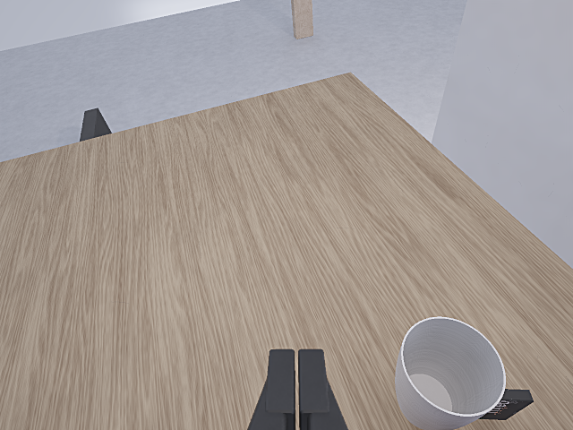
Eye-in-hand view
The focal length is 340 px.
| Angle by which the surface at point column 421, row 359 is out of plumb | 9 deg |
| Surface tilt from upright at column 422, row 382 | 90 deg |
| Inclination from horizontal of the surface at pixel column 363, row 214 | 0 deg |
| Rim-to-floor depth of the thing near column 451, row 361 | 9.5cm |
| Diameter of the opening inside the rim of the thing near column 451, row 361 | 6.5cm |
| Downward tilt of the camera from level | 47 deg |
